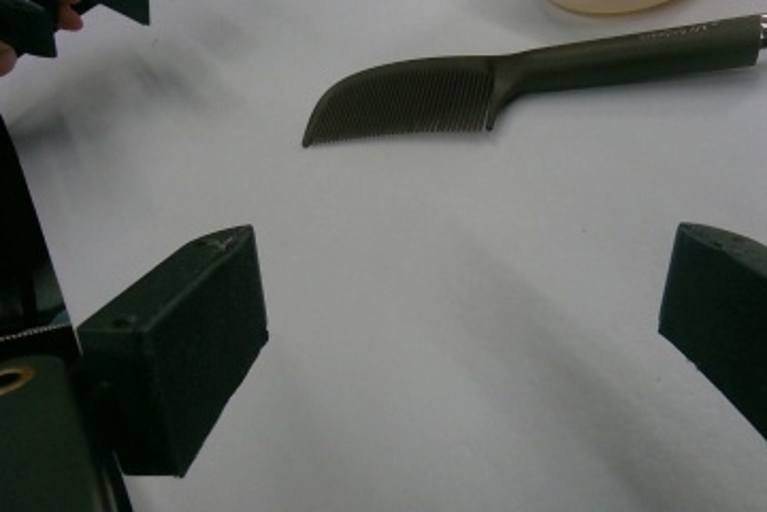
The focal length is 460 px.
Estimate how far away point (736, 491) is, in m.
0.119
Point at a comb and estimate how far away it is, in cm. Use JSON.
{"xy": [442, 92], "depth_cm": 22.8}
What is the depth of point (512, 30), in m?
0.249
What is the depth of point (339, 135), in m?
0.242
